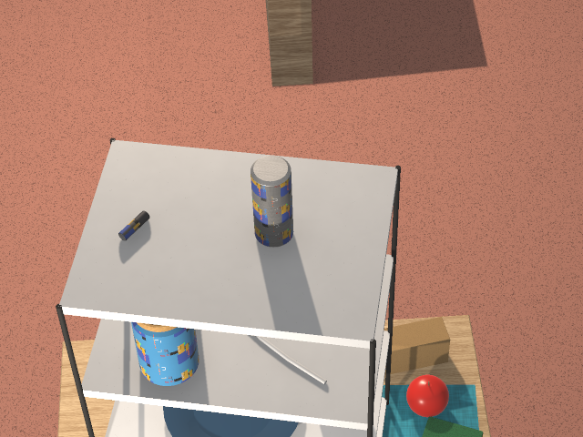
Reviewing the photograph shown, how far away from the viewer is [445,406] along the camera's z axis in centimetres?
243.4

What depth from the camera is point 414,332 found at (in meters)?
2.49

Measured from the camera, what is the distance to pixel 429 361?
2.52m

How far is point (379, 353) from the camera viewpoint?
2.04 meters

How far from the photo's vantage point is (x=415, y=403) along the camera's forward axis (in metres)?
2.42

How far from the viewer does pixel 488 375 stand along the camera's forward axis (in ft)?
11.36

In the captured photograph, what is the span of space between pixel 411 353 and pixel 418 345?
2.3 cm

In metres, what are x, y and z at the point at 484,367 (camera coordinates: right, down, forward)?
(0.474, 0.366, 3.478)

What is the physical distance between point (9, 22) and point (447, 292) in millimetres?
1655

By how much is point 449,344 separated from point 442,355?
3.2 centimetres

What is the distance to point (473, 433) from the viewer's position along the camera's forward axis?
7.885 ft

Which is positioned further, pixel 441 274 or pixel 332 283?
pixel 441 274

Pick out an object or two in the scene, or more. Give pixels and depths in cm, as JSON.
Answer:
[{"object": "battery", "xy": [134, 225], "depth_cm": 193.4}]

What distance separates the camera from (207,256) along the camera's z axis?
191.3cm

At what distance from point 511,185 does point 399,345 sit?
4.865 feet

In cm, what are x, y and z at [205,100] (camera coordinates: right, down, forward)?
(-25.0, -34.2, 410.0)

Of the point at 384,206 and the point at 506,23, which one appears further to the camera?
the point at 506,23

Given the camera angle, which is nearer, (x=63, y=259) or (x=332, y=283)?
(x=332, y=283)
